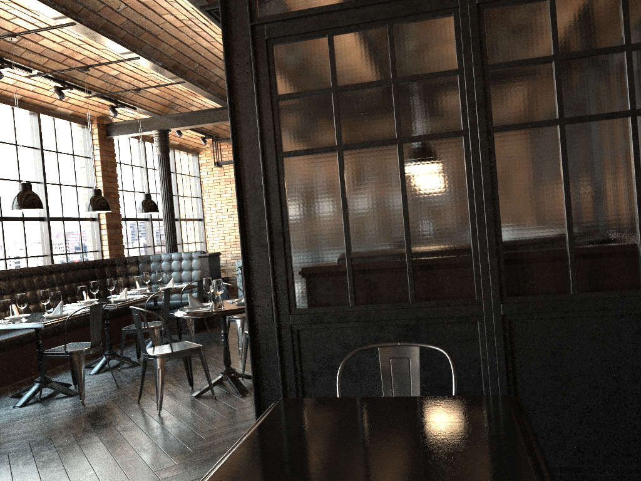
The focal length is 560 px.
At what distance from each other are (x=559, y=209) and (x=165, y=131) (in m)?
7.74

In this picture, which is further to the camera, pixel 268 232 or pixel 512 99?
pixel 268 232

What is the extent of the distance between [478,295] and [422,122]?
0.91 metres

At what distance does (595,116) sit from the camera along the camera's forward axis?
2599 mm

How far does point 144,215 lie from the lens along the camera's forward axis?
36.0 ft

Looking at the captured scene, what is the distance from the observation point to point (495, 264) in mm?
2712

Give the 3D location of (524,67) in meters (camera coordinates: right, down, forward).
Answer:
(0.98, -0.83, 2.67)

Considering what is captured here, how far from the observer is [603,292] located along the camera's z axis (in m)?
2.62

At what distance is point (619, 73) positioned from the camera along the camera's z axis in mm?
2585

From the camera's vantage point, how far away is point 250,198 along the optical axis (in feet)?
9.84

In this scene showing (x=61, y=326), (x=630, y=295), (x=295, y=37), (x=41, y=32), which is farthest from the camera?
(x=61, y=326)

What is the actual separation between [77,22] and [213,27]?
4.40ft

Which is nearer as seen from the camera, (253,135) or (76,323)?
(253,135)

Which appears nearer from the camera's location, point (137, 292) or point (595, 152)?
point (595, 152)

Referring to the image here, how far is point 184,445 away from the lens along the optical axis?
145 inches

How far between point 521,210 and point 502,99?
0.55 m

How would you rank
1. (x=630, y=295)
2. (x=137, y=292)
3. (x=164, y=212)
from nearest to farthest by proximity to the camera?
1. (x=630, y=295)
2. (x=137, y=292)
3. (x=164, y=212)

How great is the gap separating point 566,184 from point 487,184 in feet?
1.18

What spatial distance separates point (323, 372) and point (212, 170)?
11.0m

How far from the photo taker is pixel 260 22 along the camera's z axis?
2913 millimetres

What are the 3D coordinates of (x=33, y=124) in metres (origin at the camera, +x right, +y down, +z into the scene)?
(-4.21, -1.69, 8.14)

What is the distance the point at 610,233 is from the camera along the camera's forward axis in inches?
103

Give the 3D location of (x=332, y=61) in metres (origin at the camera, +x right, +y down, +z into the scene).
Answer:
(0.06, -0.92, 2.87)
